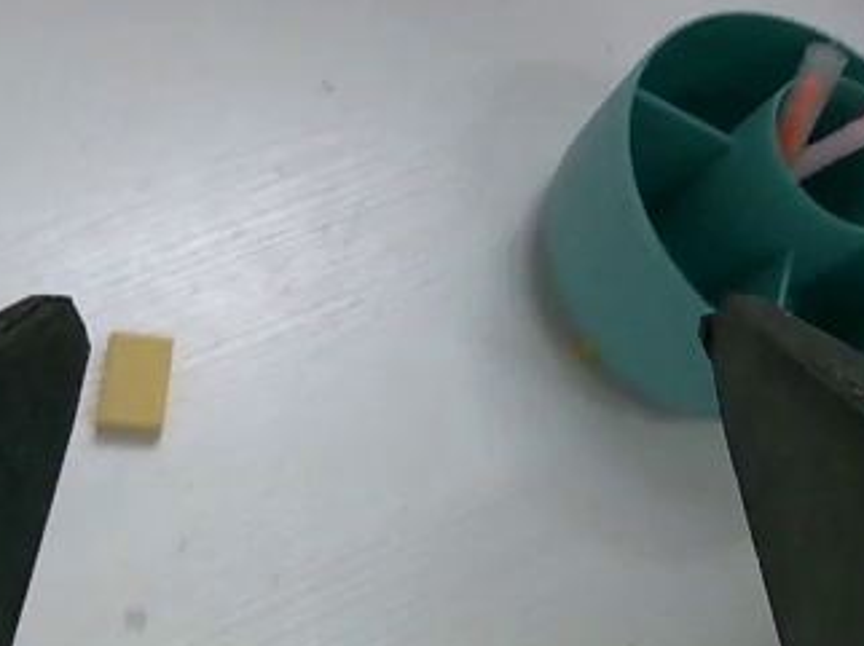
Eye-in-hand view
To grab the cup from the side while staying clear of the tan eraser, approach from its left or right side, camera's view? right
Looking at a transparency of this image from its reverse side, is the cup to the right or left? left
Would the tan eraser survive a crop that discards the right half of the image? yes
